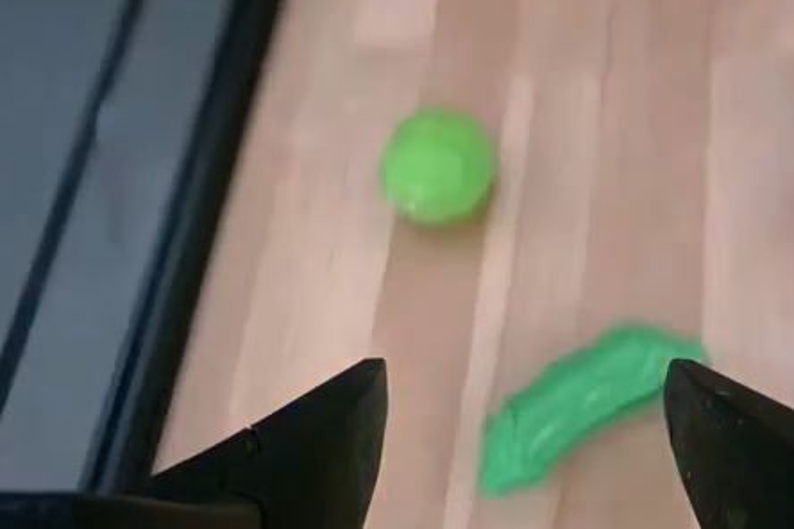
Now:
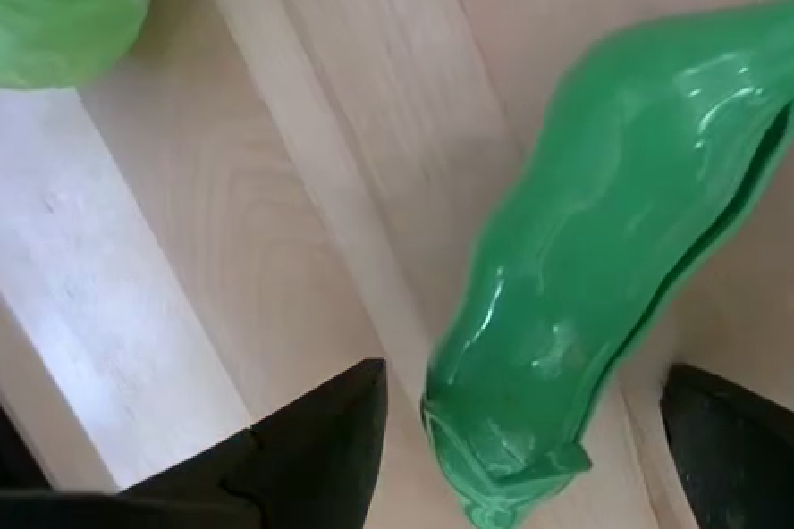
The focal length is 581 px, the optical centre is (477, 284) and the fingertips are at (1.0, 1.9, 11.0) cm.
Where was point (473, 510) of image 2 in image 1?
[488, 474]
